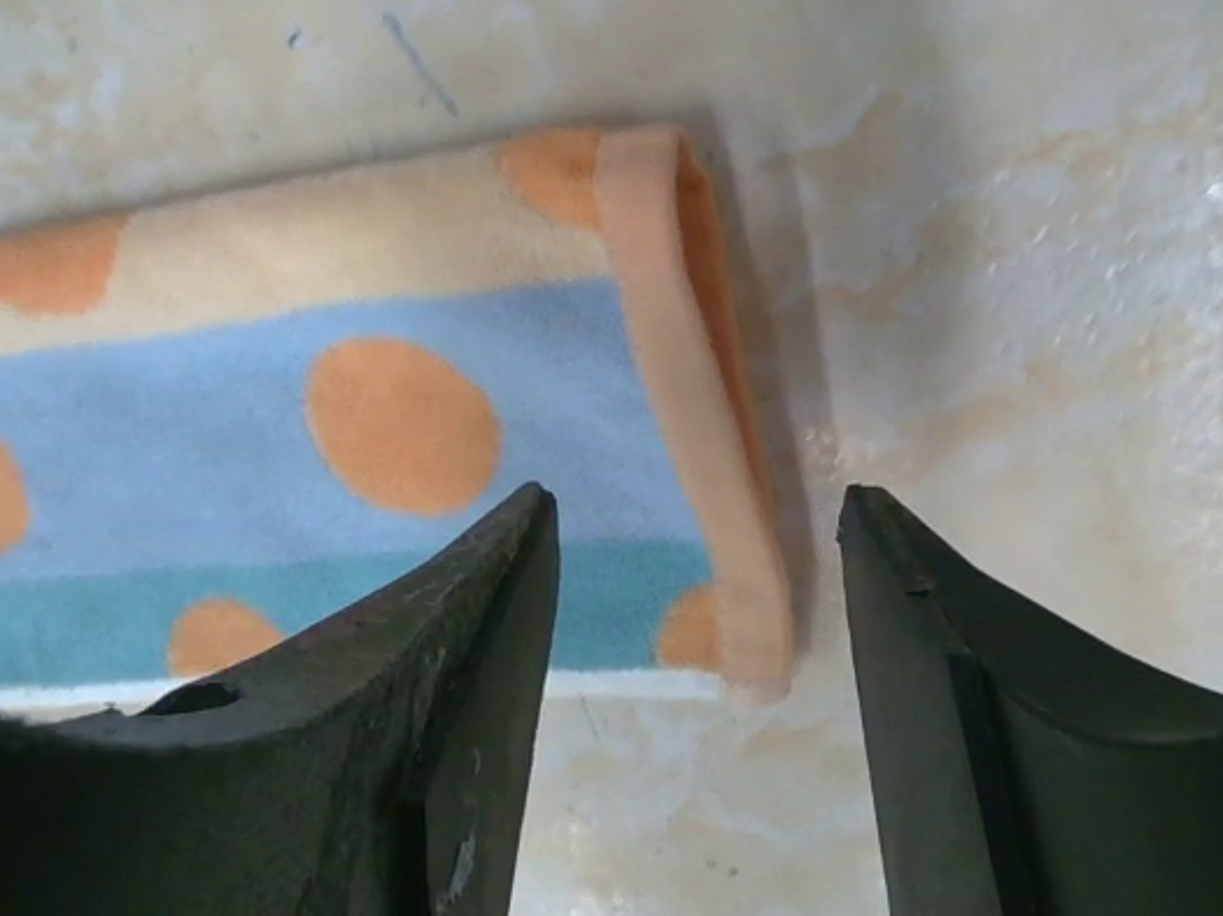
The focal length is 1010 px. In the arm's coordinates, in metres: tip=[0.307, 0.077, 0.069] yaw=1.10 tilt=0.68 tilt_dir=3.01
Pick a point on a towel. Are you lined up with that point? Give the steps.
Towel: at (124, 427)
Where the gripper would land if it went straight down: (784, 402)
Gap right in the picture ≈ -0.158 m
Gap up in the picture ≈ -0.016 m
Picture right, in the arm's axes = (cos(yaw), sin(yaw)) = (cos(1.10), sin(1.10)) = (0.454, 0.891)
Picture up, in the arm's axes = (-sin(yaw), cos(yaw)) = (-0.891, 0.454)
Move = gap right * picture right + gap up * picture up = -0.158 * (0.454, 0.891) + (-0.016) * (-0.891, 0.454) = (-0.057, -0.148) m
Target = tip + move = (0.307, 0.077) + (-0.057, -0.148) = (0.250, -0.071) m
Distance to move = sqrt((-0.057)^2 + (-0.148)^2) = 0.159 m
Lined up (within 0.02 m)? 0.159 >= 0.02, so no
